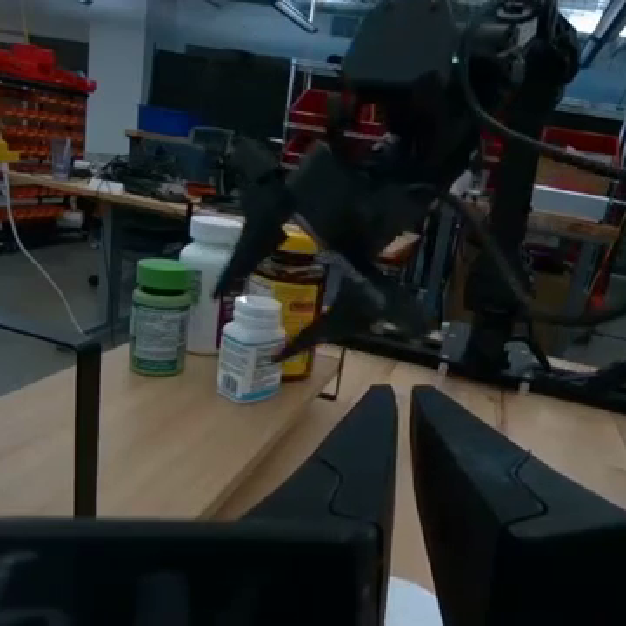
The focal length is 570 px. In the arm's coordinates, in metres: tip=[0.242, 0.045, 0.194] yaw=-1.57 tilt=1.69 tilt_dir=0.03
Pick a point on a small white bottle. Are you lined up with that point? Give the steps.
Small white bottle: at (247, 376)
Going straight down, the gripper lands: below the picture
Gap right in the picture ≈ -0.082 m
Gap up in the picture ≈ 0.335 m
Picture right, in the arm's axes = (cos(yaw), sin(yaw)) = (cos(-1.57), sin(-1.57)) = (0.001, -1.000)
Picture up, in the arm's axes = (-sin(yaw), cos(yaw)) = (1.000, 0.001)
Move = gap right × picture right + gap up × picture up = -0.082 × (0.001, -1.000) + 0.335 × (1.000, 0.001) = (0.335, 0.082) m
Target = tip + move = (0.242, 0.045) + (0.335, 0.082) = (0.577, 0.127) m
Distance to move = √(0.335² + 0.082²) = 0.345 m
Lined up (within 0.02 m)? 0.345 ≥ 0.02, so no
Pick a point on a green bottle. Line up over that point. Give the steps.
Green bottle: at (164, 301)
Going straight down, the gripper lands: below the picture
Gap right in the picture ≈ -0.164 m
Gap up in the picture ≈ 0.359 m
Picture right, in the arm's axes = (cos(yaw), sin(yaw)) = (cos(-1.57), sin(-1.57)) = (0.001, -1.000)
Picture up, in the arm's axes = (-sin(yaw), cos(yaw)) = (1.000, 0.001)
Move = gap right × picture right + gap up × picture up = -0.164 × (0.001, -1.000) + 0.359 × (1.000, 0.001) = (0.359, 0.164) m
Target = tip + move = (0.242, 0.045) + (0.359, 0.164) = (0.601, 0.209) m
Distance to move = √(0.359² + 0.164²) = 0.395 m
Lined up before the move (within 0.02 m)? 0.395 ≥ 0.02, so no
